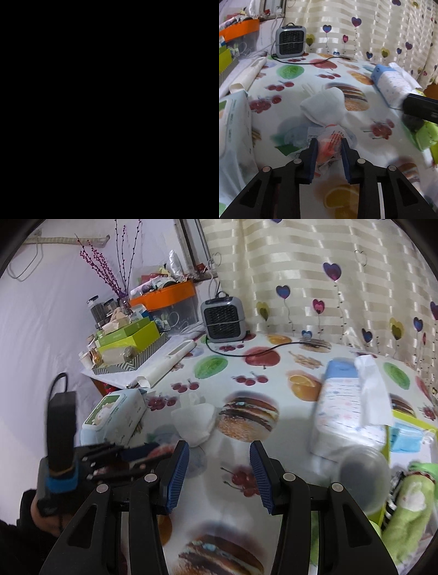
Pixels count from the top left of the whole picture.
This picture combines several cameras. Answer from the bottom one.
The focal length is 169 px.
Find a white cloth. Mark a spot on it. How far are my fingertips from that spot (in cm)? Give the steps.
Where the fingertips would meet: at (219, 449), depth ≈ 12.9 cm
White cloth: at (195, 423), depth ≈ 24.1 cm
Ahead = object depth − fingertip depth = 24.1 − 12.9 = 11.2 cm
Right of the fingertips ≈ -3.2 cm
Down from the fingertips ≈ -0.7 cm
Total distance = √(ahead² + right² + down²) = √(11.2² + (-3.2)² + (-0.7)²) = 11.7 cm
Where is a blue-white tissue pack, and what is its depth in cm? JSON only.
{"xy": [347, 416], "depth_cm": 13.4}
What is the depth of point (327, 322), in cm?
41.8
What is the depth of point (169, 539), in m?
0.14
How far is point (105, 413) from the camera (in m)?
0.24
